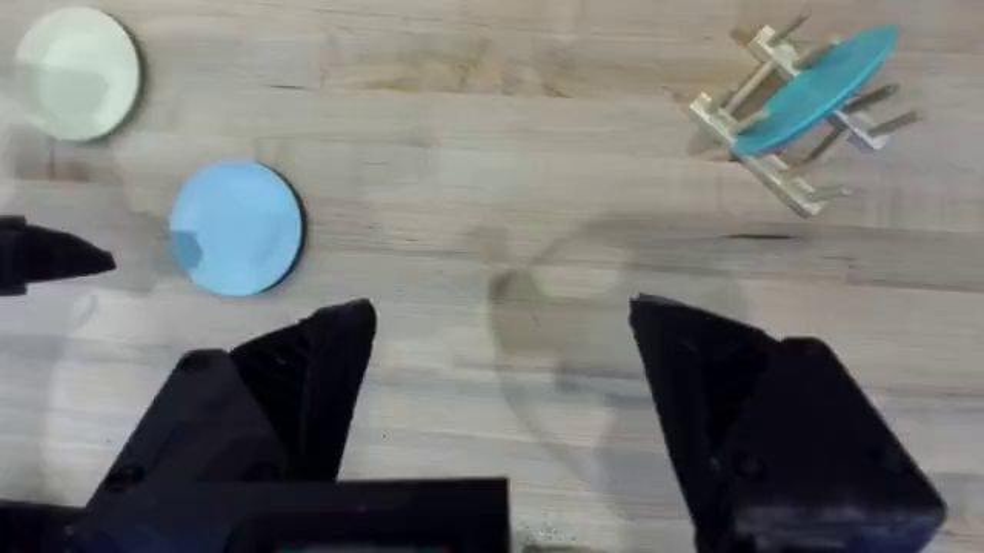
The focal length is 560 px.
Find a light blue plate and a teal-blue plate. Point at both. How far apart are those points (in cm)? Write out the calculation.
Light blue plate: at (236, 226), depth ≈ 47.5 cm
Teal-blue plate: at (814, 89), depth ≈ 36.8 cm
Difference across the image ≈ 43.6 cm
Depth difference = 47.5 - 36.8 = 10.7 cm
Total distance = sqrt(difference across the image^2 + depth difference^2) = sqrt(43.6^2 + 10.7^2) = 44.9 cm
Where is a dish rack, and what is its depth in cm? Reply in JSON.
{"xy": [787, 183], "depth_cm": 43.0}
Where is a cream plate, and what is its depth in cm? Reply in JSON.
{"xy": [77, 72], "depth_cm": 48.5}
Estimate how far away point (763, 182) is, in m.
0.441
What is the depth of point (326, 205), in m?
0.473
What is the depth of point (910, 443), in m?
0.436
